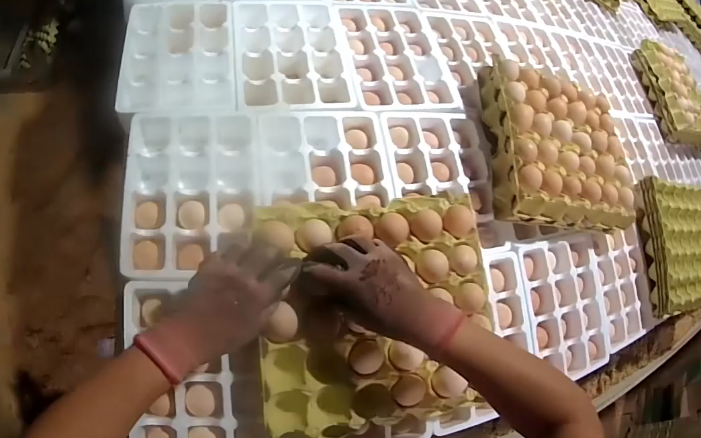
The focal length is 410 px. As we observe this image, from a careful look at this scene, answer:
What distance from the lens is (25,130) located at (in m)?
1.269

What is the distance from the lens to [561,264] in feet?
2.145

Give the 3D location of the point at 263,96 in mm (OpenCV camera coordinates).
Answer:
(-132, -187, 603)

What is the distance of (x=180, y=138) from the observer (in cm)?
54.4

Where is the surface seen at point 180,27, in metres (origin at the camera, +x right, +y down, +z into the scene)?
(-0.284, -0.326, 0.605)

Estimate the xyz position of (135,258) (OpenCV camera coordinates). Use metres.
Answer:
(-0.277, 0.060, 0.489)

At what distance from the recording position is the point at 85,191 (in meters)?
1.287

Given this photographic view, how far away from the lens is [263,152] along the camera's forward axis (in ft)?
1.859

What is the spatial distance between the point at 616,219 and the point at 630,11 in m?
1.053

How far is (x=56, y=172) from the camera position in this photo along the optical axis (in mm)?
1268

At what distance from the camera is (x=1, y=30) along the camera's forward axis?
1.171 m

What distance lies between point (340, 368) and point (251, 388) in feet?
0.360

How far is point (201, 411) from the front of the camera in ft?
1.471

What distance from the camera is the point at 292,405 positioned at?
0.432 metres
